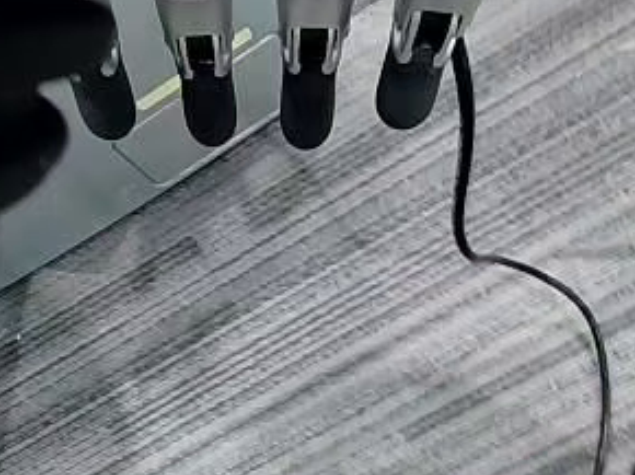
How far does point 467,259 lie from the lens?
531 mm

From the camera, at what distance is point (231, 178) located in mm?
576

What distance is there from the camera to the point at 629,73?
21.77 inches

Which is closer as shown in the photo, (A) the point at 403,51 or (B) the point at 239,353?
(A) the point at 403,51

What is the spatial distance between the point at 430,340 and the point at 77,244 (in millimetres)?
288

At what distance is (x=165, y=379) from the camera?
53.8 cm

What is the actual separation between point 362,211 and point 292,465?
20.3cm

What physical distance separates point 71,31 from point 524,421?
48.7 cm

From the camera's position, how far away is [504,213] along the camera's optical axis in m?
0.537

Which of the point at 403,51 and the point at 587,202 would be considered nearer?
the point at 403,51

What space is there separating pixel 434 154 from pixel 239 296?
18.8 centimetres

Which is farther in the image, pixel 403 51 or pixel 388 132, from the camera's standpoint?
pixel 388 132

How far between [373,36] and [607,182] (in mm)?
214

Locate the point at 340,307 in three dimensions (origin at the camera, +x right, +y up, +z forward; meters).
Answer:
(0.017, -0.054, 0.535)

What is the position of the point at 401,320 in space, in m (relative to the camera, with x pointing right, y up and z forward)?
(0.063, -0.063, 0.526)

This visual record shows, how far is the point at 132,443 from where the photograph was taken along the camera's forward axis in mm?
529

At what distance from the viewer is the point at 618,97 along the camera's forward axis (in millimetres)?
549

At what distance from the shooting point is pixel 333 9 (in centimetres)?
16.0

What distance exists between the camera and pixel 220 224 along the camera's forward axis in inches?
22.31

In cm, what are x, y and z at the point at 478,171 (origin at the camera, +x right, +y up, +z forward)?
(12.1, 4.9, 54.8)

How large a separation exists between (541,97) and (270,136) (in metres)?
0.210
